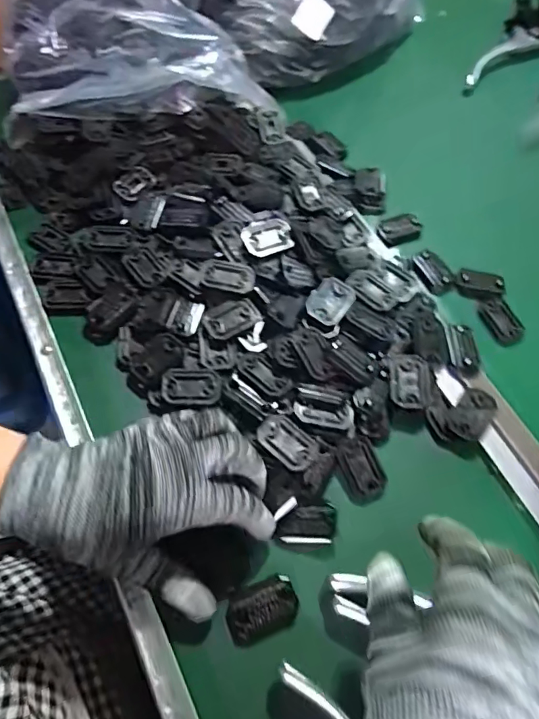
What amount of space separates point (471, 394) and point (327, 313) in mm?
125

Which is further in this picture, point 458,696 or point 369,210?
point 369,210

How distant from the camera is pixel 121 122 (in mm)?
452

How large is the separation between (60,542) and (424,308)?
1.025ft

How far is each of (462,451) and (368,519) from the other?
0.089 metres

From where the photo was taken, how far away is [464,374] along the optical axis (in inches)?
15.23

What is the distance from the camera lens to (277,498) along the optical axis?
32.1 cm

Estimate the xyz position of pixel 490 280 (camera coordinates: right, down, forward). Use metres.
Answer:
(0.195, -0.070, 0.435)

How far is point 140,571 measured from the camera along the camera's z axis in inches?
11.29

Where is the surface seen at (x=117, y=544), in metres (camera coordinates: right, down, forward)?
(-0.083, 0.101, 0.270)

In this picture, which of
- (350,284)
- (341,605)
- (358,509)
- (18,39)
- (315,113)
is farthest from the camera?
(315,113)

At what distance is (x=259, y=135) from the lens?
19.06 inches

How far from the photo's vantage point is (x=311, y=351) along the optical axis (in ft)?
1.220

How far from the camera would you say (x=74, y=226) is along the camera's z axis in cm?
43.1

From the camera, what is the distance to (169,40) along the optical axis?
17.78 inches

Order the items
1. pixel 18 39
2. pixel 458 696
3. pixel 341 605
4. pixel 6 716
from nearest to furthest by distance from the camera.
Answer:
pixel 458 696 → pixel 6 716 → pixel 341 605 → pixel 18 39

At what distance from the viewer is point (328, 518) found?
32.6 cm

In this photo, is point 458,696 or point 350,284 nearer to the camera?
point 458,696

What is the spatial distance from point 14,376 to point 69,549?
15.31 inches

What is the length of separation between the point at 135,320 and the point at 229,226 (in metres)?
0.113

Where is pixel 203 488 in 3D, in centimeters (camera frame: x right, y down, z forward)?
(-3.7, 7.3, 27.8)

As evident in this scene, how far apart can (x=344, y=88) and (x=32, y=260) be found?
0.397m

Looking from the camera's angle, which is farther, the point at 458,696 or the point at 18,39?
the point at 18,39
